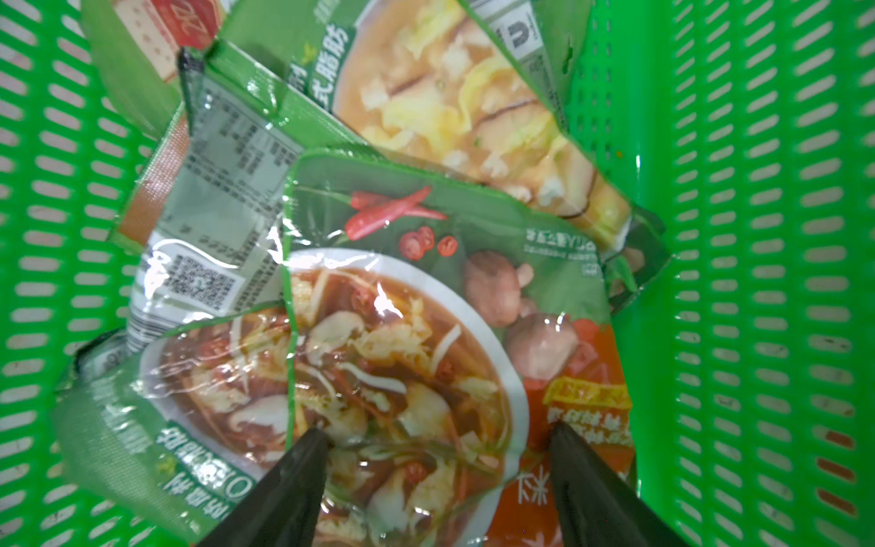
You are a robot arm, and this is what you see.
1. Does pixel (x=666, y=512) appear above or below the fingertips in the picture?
Below.
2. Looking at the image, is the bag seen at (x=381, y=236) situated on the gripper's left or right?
Left.
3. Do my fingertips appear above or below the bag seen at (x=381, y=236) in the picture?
Below.
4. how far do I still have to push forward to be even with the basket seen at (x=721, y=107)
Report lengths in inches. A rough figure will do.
Approximately 2 in.
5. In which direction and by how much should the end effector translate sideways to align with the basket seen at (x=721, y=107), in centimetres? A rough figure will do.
10 cm to the right.
